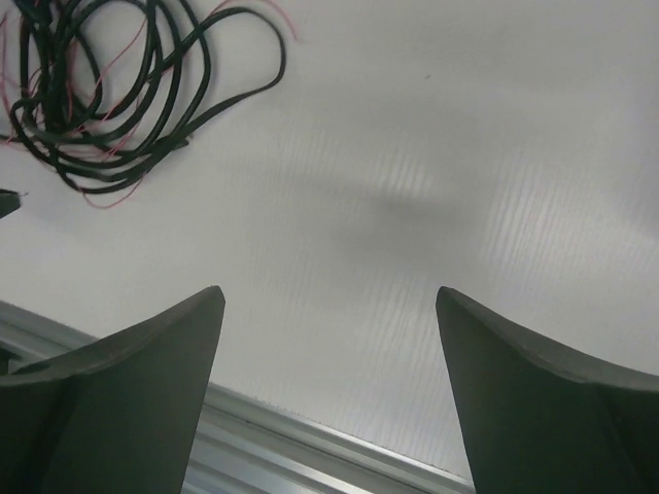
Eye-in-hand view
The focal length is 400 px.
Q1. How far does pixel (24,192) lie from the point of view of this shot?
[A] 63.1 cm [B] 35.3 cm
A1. B

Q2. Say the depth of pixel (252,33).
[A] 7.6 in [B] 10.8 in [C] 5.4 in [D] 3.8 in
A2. B

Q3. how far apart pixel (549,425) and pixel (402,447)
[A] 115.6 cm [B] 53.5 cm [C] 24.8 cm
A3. C

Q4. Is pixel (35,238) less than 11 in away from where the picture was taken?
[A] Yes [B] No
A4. B

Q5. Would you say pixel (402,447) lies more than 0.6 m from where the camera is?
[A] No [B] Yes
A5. A

